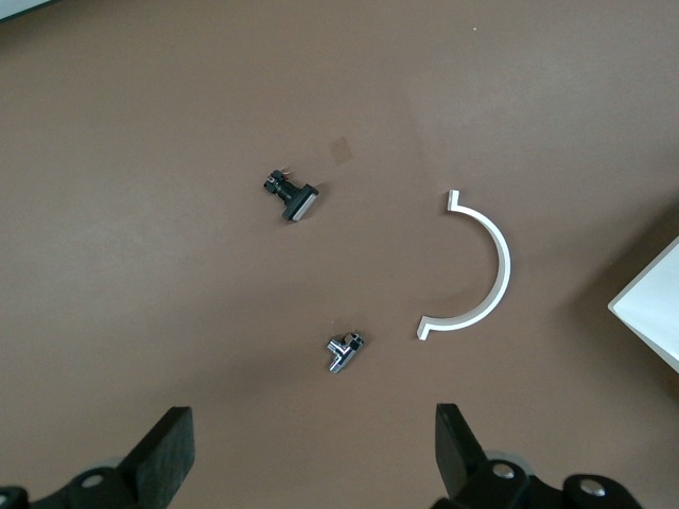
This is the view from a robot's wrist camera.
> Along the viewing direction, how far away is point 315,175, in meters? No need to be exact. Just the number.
0.53
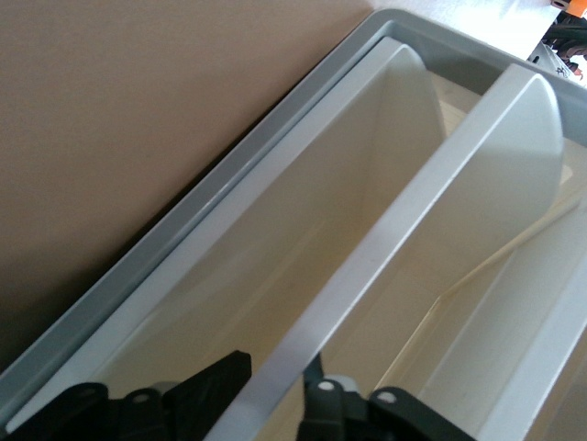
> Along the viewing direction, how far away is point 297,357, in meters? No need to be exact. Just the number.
0.11
